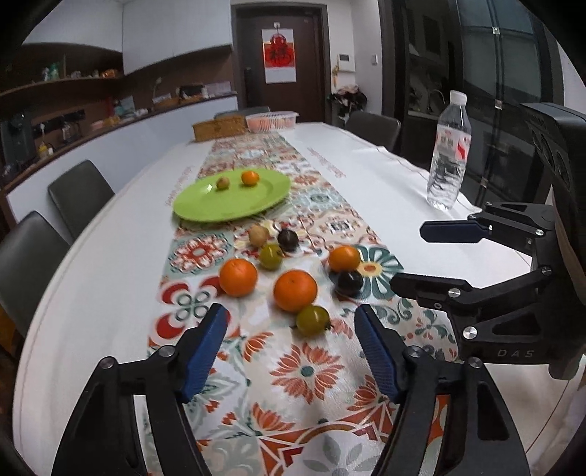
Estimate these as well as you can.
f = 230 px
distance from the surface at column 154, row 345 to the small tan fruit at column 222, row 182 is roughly 0.332 m
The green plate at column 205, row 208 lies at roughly 0.372 m from the camera.
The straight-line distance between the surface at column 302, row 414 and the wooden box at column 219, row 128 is 1.116 m.
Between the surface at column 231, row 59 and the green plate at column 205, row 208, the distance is 2.130 m.
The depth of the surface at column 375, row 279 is 0.233 m.
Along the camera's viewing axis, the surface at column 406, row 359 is 0.070 m out.
